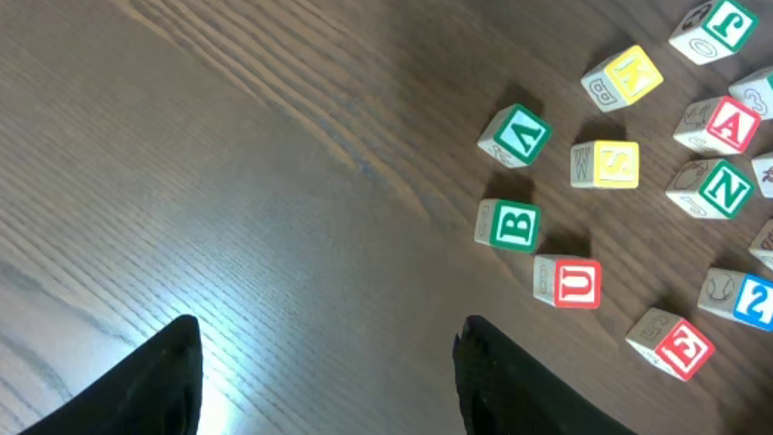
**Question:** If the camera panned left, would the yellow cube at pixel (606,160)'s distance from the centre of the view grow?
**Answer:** Yes.

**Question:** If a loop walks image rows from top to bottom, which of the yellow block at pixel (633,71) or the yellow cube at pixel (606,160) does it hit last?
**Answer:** The yellow cube.

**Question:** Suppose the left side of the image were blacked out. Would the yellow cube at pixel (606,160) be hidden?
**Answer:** No.

